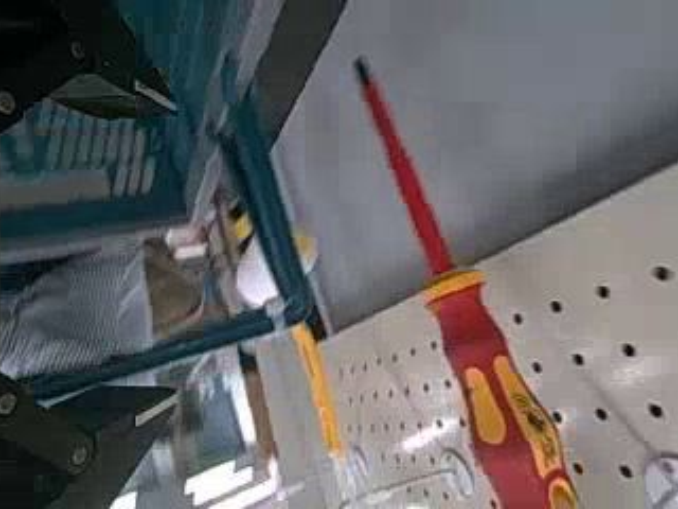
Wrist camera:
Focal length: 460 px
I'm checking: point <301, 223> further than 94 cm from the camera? nope
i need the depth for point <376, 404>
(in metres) 0.427 m
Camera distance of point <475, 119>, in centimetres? 29.6 cm
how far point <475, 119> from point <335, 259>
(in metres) 0.250 m
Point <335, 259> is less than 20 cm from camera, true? nope
